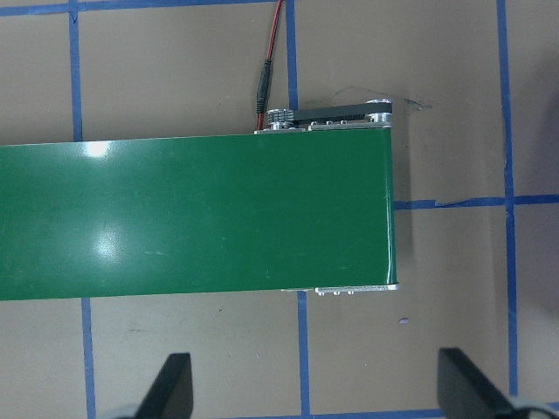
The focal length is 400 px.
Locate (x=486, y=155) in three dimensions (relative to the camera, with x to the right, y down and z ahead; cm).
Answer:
(22.5, -5.7, 45.1)

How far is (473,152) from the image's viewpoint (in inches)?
17.74

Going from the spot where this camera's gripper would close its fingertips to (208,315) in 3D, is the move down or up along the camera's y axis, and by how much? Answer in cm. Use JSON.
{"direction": "down", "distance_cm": 6.2}

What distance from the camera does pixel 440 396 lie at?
14.4cm

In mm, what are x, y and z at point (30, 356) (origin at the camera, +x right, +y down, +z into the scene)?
(-288, 169, 454)

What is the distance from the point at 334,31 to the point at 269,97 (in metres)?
0.102

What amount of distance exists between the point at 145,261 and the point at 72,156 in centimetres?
12.1

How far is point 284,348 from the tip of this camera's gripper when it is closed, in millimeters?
312

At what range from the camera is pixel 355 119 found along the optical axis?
38.8cm

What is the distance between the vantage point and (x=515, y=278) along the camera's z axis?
455 mm

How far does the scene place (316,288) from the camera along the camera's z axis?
1.256 ft

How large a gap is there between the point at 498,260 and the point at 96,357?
0.466m

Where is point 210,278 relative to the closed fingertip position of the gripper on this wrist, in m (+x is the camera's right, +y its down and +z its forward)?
(-0.081, 0.007, 0.223)

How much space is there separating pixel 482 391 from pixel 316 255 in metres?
0.270

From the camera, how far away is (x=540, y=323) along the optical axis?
456 mm

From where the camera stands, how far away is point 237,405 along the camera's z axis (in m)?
0.457

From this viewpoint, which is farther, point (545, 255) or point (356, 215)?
point (545, 255)

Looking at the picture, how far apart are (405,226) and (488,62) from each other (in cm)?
20.4

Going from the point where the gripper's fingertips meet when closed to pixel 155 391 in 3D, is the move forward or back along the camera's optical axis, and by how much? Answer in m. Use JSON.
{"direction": "back", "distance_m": 0.043}

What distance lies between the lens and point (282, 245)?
383 millimetres

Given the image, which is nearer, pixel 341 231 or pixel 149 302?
pixel 341 231

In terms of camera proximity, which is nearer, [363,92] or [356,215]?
[356,215]

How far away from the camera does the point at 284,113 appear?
0.401 m

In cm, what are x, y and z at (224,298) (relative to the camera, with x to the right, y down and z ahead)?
(-6.7, 10.3, 45.3)

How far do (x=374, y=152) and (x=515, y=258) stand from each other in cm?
22.0
